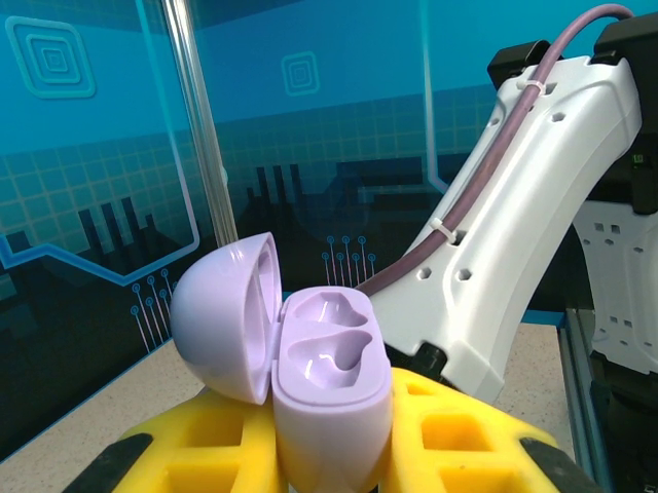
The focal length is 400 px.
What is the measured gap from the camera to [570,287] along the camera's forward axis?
2.323 ft

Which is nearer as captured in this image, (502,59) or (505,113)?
(505,113)

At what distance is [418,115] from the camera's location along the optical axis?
2.349ft

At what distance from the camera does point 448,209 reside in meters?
0.198

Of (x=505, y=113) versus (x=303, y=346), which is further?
(x=505, y=113)

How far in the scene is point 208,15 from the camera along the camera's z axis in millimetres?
816

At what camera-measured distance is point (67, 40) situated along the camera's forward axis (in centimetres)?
65.2

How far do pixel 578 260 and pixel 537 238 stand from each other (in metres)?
0.607

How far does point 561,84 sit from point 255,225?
31.86 inches

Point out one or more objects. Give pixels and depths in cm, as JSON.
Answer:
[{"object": "purple charging case", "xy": [331, 411], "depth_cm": 5.7}]

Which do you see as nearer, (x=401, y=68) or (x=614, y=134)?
(x=614, y=134)

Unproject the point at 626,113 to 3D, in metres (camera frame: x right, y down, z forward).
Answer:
(0.148, -0.066, 0.197)

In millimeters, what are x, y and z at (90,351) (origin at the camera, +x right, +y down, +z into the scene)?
(-416, 185, 693)

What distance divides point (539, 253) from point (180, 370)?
67.0cm

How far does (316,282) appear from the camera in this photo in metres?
0.940

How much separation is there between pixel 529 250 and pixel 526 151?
0.158 feet

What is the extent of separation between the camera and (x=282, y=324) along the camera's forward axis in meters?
0.078

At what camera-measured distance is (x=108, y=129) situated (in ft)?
2.359
